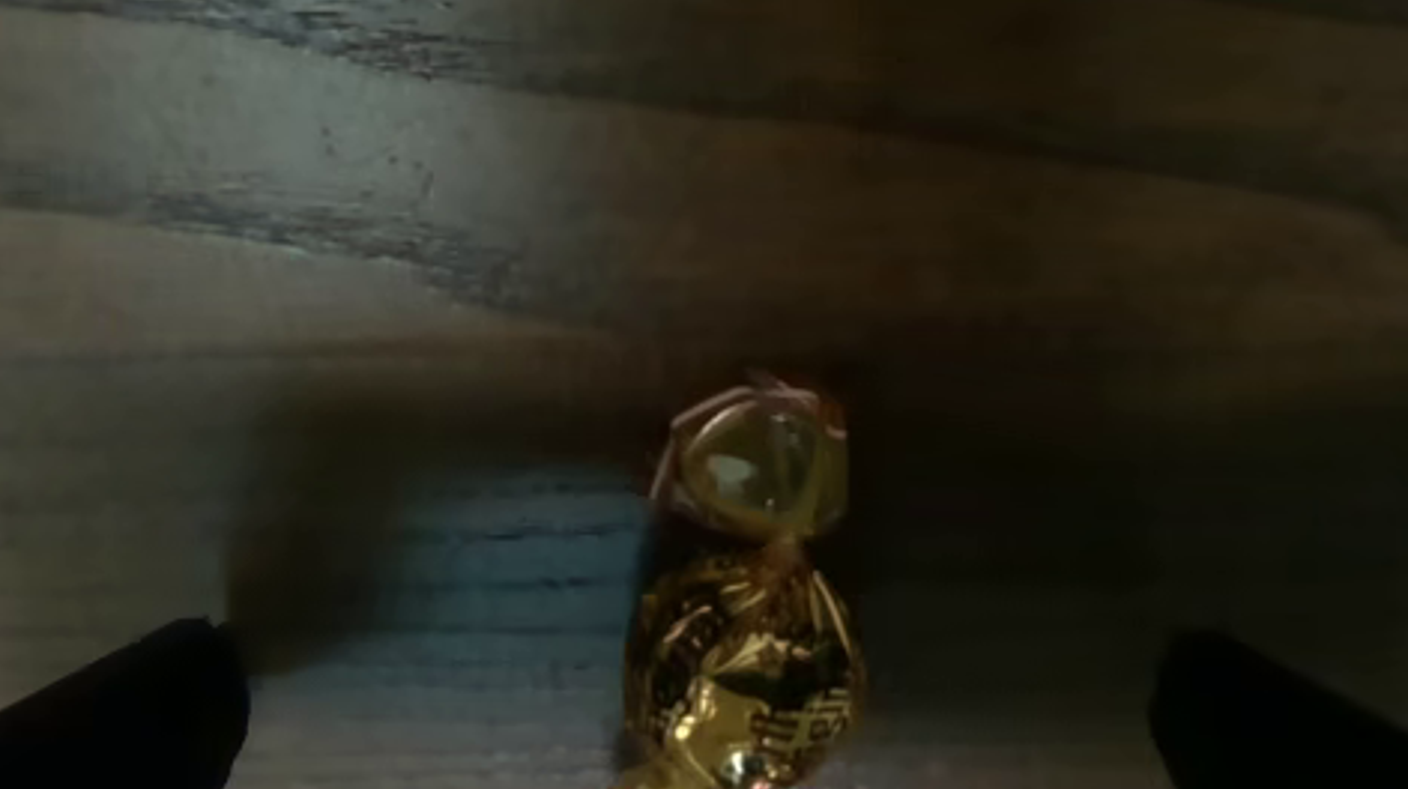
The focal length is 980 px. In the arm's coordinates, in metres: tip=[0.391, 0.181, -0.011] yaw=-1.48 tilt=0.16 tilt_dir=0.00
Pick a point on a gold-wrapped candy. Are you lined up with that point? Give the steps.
Gold-wrapped candy: pixel (745, 620)
Spot straight below the gripper: (711, 629)
Gap right in the picture ≈ 0.003 m
Gap up in the picture ≈ 0.008 m
Picture right, in the arm's axes = (cos(yaw), sin(yaw)) = (cos(-1.48), sin(-1.48)) = (0.091, -0.996)
Picture up, in the arm's axes = (-sin(yaw), cos(yaw)) = (0.996, 0.091)
Move = gap right × picture right + gap up × picture up = 0.003 × (0.091, -0.996) + 0.008 × (0.996, 0.091) = (0.008, -0.002) m
Target = tip + move = (0.391, 0.181) + (0.008, -0.002) = (0.399, 0.179) m
Length of the move = √(0.008² + (-0.002)²) = 0.008 m
Lined up (within 0.02 m)? 0.008 < 0.02, so yes
